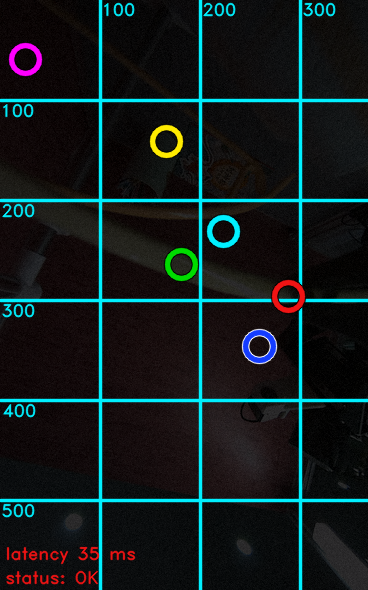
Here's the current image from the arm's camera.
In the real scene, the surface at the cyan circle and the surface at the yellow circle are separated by 0.317 meters, point to point.
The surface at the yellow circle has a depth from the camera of 0.545 meters.
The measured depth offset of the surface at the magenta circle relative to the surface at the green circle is 0.302 meters.
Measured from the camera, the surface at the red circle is 0.079 meters away.
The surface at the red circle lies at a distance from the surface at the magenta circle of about 0.579 meters.
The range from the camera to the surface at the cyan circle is 0.743 meters.
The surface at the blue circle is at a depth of 0.739 meters.
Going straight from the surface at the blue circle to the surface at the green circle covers 0.752 meters.
